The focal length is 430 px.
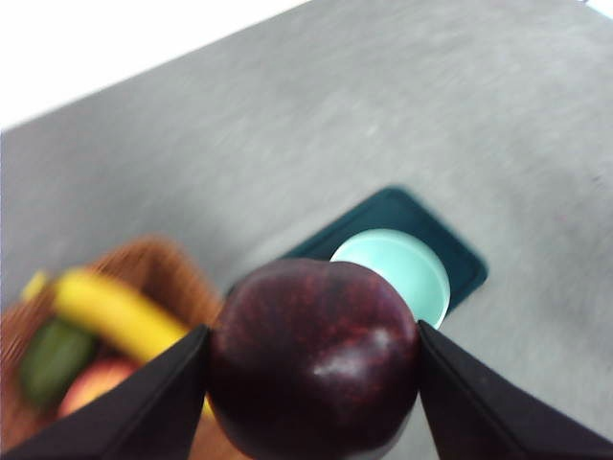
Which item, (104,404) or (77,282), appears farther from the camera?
(77,282)

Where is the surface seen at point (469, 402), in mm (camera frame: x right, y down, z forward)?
(31, 34, 86)

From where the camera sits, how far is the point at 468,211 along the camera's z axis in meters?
0.548

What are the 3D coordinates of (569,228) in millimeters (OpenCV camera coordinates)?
(319, -3, 546)

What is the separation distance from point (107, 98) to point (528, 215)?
57.6 cm

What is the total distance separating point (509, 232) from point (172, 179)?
41.8 centimetres

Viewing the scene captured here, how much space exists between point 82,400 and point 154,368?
11.48 inches

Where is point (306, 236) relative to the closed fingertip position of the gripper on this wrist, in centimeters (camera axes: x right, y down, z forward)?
(-1.0, -2.3, 38.7)

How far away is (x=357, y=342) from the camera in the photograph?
99mm

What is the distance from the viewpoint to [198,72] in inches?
24.96

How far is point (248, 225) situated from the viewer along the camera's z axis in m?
0.511

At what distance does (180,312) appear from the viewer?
16.70 inches

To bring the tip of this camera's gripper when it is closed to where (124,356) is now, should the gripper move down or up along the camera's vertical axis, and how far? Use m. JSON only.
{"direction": "down", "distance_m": 0.082}

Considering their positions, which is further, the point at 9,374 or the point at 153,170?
the point at 153,170

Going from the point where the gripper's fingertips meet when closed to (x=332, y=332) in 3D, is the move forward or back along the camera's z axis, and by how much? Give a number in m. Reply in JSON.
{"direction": "back", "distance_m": 0.024}

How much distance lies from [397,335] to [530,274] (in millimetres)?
468

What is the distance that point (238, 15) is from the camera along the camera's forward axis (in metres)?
0.673

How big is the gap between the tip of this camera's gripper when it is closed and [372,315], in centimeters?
2.5

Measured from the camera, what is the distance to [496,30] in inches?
29.22

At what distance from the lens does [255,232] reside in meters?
0.507

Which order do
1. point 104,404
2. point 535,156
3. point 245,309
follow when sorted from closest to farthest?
1. point 104,404
2. point 245,309
3. point 535,156

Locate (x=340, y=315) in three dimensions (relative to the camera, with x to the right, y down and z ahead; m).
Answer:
(0.006, 0.020, 0.102)

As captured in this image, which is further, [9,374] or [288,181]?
[288,181]

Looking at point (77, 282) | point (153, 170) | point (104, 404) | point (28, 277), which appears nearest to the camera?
point (104, 404)

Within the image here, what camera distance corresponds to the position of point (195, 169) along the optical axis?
21.51 inches

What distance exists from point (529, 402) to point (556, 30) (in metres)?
0.865

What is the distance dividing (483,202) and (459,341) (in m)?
0.190
